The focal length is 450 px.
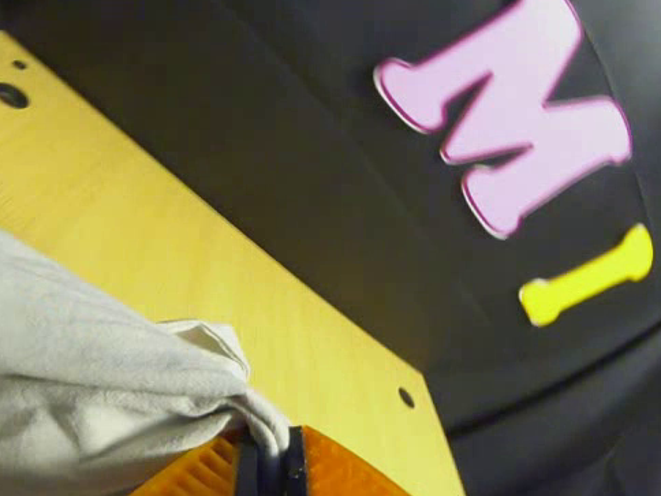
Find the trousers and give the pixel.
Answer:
(44, 379)

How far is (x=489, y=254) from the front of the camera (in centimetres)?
66.7

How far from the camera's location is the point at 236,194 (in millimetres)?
631

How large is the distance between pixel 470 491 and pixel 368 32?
1.132 metres

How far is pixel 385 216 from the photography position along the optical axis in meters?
0.632

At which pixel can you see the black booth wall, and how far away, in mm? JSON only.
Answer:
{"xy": [249, 92], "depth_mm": 505}

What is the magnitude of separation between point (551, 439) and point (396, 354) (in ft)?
1.633

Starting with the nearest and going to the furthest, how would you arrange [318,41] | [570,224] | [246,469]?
[246,469] < [318,41] < [570,224]

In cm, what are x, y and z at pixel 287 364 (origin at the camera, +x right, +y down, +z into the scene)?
(-5.3, 17.2, 55.0)

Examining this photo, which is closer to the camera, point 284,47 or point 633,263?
point 284,47

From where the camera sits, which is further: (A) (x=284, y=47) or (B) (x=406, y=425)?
(B) (x=406, y=425)

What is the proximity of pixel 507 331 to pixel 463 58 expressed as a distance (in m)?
0.579

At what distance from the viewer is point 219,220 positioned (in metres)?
0.671

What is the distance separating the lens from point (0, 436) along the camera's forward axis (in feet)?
0.303

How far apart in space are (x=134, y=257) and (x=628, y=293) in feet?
2.754

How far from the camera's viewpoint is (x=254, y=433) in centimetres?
12.0

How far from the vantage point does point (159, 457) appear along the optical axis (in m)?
0.107

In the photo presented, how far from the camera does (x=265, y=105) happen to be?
518 mm

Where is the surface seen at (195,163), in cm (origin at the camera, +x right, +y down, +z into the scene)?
(-19.1, -13.9, 59.5)
